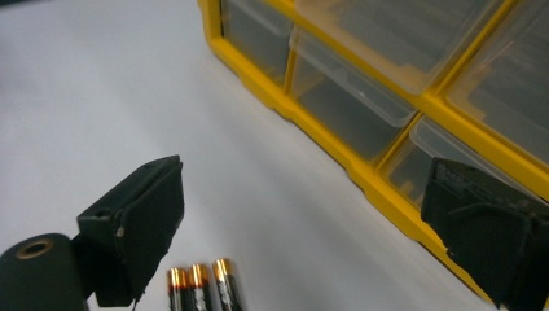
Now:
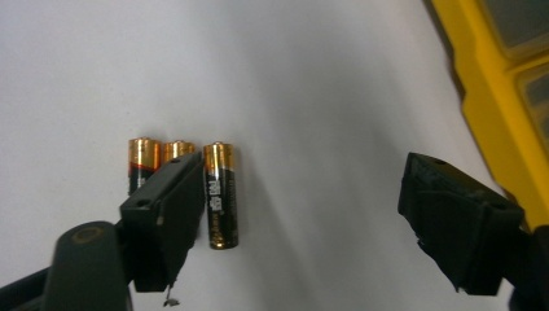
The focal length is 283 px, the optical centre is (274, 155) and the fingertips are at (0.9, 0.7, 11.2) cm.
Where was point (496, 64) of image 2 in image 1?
[366, 170]
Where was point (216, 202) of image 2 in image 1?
[226, 297]
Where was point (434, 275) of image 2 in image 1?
out of view
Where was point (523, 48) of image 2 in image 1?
[376, 157]
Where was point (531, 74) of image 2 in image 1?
[386, 168]
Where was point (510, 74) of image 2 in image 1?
[376, 173]
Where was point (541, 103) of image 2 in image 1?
[404, 182]
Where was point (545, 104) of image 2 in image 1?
[407, 182]
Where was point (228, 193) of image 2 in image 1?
[232, 290]
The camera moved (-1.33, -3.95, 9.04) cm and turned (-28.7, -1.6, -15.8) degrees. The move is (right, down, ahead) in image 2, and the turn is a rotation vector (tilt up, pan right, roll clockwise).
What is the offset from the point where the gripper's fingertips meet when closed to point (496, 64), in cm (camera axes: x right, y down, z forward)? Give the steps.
Same point in image 1: (366, 170)
Lens distortion: small
Without the rotation = (366, 170) rotated by (28.7, 1.6, 15.8) degrees = (395, 50)
Disparity in x = 395 - 496 = -101 px
Pixels from centre = 395 - 274 = 121 px
Depth = (focal length · move right - pixels from centre · move ahead) / disparity = (283 · (-1.33) - 121 · 9.04) / (-101) = (-376.39 - 1093.84) / (-101) = -1470.23 / (-101) = 14.6 cm
Right of the camera ≈ 11.6 cm
Down from the camera ≈ -4.8 cm
Offset = (right, down, depth) - fingertips = (11.6, -4.8, 14.6) - (0.9, 0.7, 11.2) = (10.7, -5.5, 3.4) cm
If I closed now, would that point be between the fingertips? no
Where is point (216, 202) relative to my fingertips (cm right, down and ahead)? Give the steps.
Same point in image 1: (226, 297)
Lens distortion: small
Without the rotation = (226, 297) rotated by (28.7, 1.6, 15.8) degrees = (224, 131)
Disparity in y = 131 - 202 = -71 px
Pixels from centre = 131 - 155 = -24 px
Depth = (focal length · move down - pixels from centre · move ahead) / disparity = (283 · (-3.95) - (-24) · 9.04) / (-71) = (-1117.85 - (-216.96)) / (-71) = -900.89 / (-71) = 12.7 cm
Right of the camera = (x - centre x) · depth / focal length = (216 - 274) · 12.7 / 283 = -2.6 cm
Down from the camera = (y - centre y) · depth / focal length = (202 - 155) · 12.7 / 283 = 2.1 cm
Offset = (right, down, depth) - fingertips = (-2.6, 2.1, 12.7) - (0.9, 0.7, 11.2) = (-3.5, 1.4, 1.5) cm
If I closed now, would that point be between the fingertips? no
